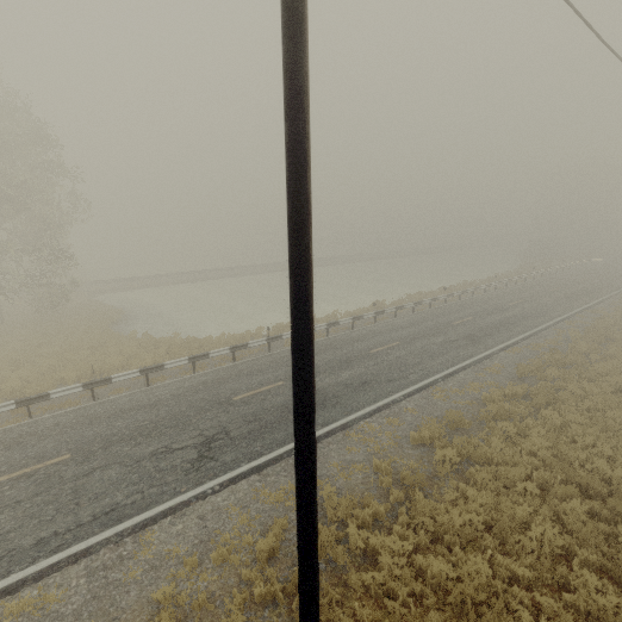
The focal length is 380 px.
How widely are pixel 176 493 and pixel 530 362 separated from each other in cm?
1560

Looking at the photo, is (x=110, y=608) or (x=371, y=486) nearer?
(x=110, y=608)

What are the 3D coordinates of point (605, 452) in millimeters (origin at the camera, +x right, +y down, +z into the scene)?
(7745, 3740, 10023)

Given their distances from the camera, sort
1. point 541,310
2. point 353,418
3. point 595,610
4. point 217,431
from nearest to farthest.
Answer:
point 595,610 < point 217,431 < point 353,418 < point 541,310

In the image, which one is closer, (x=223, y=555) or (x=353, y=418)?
(x=223, y=555)

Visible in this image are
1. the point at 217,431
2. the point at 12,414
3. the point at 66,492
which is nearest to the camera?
the point at 66,492

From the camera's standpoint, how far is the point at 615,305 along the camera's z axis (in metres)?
27.6

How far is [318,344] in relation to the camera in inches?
782

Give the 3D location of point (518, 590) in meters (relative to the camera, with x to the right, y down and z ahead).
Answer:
(3.59, 4.84, 6.45)

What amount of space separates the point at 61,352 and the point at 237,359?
978 centimetres

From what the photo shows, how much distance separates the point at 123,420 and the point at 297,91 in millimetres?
12147

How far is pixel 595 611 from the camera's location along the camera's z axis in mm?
6133

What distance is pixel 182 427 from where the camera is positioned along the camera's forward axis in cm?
1180

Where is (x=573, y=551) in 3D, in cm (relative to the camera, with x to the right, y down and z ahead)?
(511, 469, 732)

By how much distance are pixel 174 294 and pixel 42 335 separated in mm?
17153

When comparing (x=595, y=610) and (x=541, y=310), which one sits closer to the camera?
(x=595, y=610)

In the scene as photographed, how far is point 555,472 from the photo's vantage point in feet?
31.9

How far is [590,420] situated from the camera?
1160 cm
